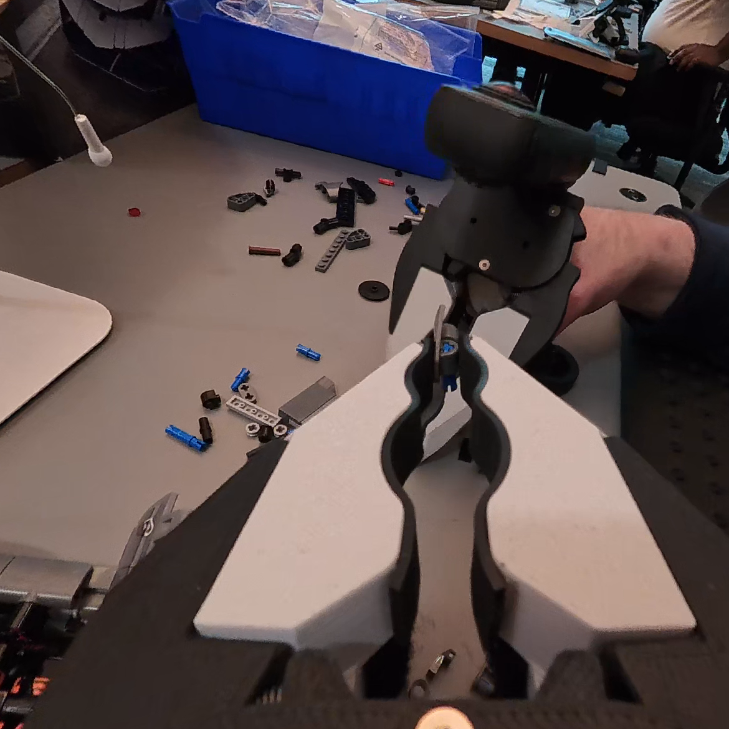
the depth at the point at (720,92) in mm? -> I'd say 1440 millimeters.
I want to know how far the point at (720,92) is from the small grey-and-blue connector at (446,346). Report lengths in mm. -> Somewhere around 1890 millimeters.
How much distance lies between the point at (316,212) and the point at (668,258), point to point in mm? -> Best guess: 304 millimeters.
Compute the depth of the small grey-and-blue connector at (446,346) in camera coordinates. Report lengths in mm. -> The depth is 140 millimeters.
i need the depth for the point at (367,471)
Report lengths in mm. -> Estimated at 87 millimeters.
